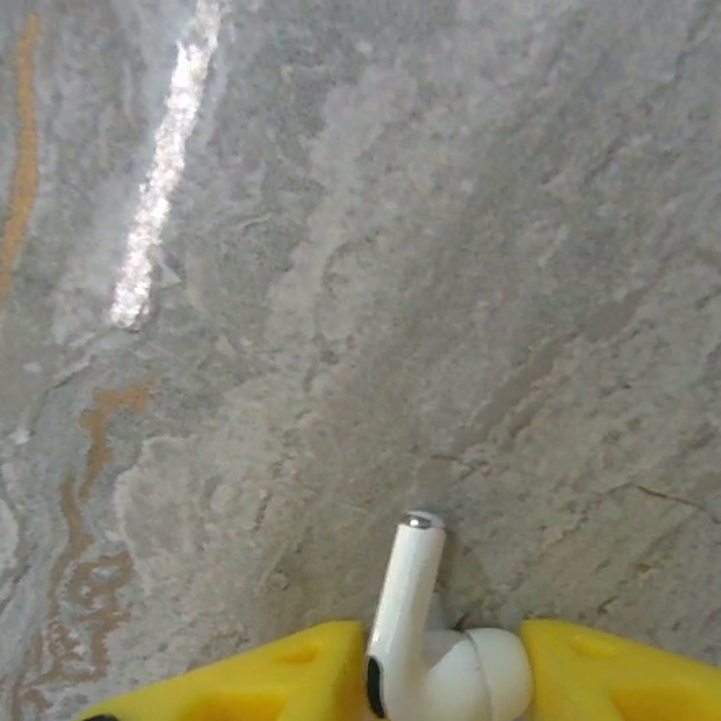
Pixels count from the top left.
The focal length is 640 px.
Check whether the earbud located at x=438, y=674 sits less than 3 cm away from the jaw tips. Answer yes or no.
yes
